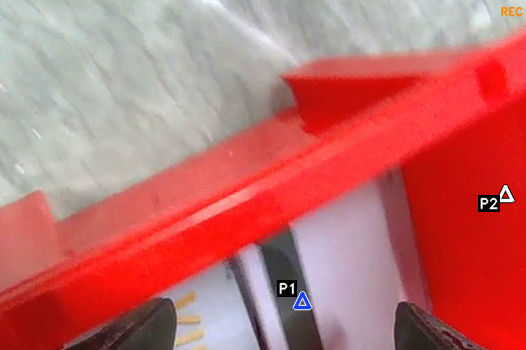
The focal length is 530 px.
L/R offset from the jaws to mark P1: right: 0.4 centimetres
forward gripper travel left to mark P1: 1.6 centimetres
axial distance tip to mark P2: 2.4 centimetres
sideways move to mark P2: right: 5.8 centimetres
